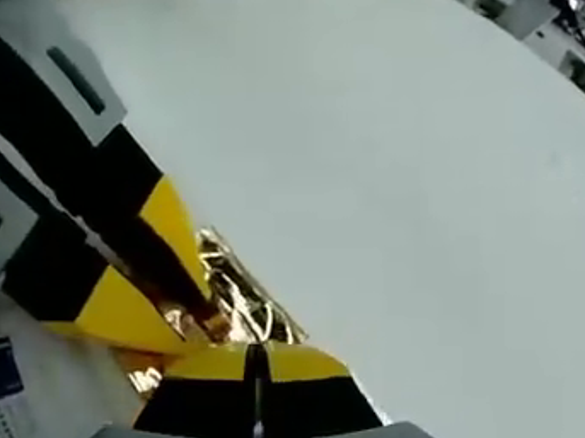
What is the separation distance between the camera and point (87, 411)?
0.319ft

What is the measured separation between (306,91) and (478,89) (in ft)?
0.782

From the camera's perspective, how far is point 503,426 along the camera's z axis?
129mm

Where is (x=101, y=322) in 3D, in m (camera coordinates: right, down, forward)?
(-0.049, 0.029, 0.083)

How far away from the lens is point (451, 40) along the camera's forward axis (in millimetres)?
466

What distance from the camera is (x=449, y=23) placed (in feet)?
1.788

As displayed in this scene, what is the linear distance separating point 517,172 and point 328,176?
7.34 inches

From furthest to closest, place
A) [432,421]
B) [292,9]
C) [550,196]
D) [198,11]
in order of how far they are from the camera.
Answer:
[292,9], [198,11], [550,196], [432,421]

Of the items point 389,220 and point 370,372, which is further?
point 389,220

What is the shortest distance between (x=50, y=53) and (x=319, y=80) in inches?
8.50

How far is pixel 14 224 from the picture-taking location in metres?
0.070

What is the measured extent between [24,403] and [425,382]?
6.18 inches

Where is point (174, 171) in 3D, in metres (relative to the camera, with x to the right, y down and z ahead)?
(-0.059, -0.024, 0.174)

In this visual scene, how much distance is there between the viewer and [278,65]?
10.46 inches

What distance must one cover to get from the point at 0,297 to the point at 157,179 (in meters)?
0.086

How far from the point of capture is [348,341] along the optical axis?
143 millimetres

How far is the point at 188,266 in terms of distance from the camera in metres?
0.118

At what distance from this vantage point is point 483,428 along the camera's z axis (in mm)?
128

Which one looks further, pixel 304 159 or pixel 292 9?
pixel 292 9

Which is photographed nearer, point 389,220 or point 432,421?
point 432,421

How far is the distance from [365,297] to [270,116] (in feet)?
0.416

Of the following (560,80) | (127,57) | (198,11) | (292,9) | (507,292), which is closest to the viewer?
(507,292)

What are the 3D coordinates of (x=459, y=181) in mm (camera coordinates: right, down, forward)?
(117, -24, 232)
